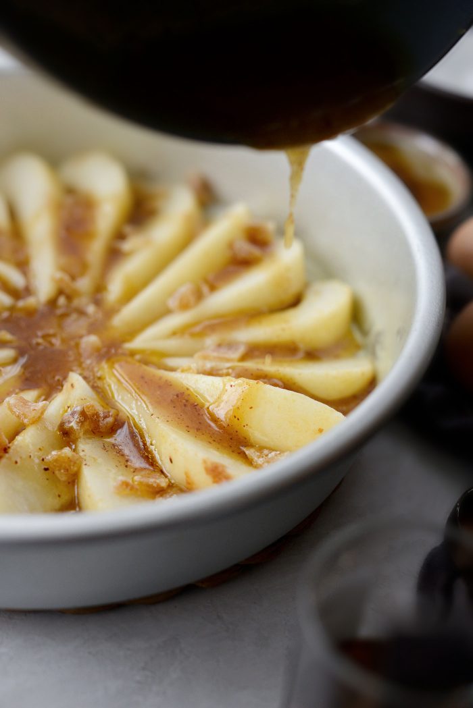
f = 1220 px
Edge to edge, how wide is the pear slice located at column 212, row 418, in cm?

3.1 cm

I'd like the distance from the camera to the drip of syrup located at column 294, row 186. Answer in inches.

13.8 in

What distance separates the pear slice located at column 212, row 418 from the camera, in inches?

13.8 in

